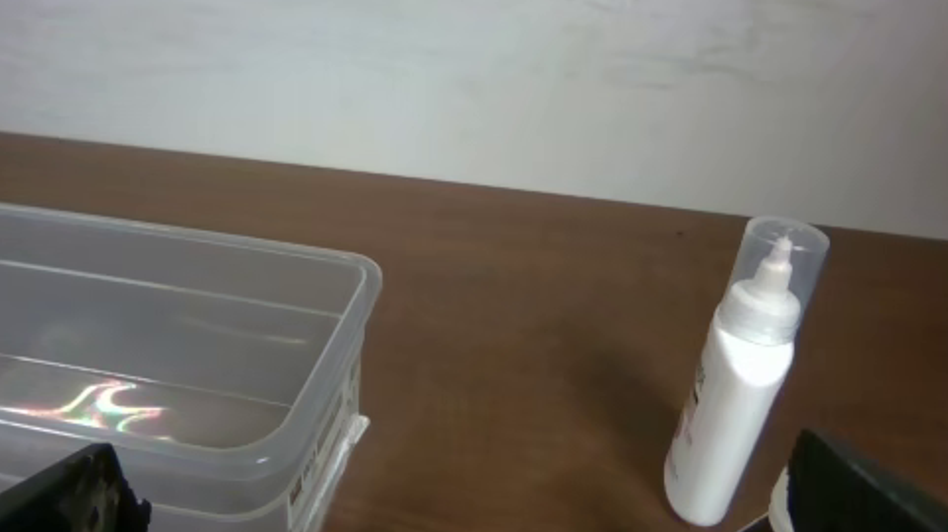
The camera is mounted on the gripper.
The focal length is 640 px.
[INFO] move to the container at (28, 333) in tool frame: 234 millimeters to the left / 128 millimeters down / 238 millimeters forward
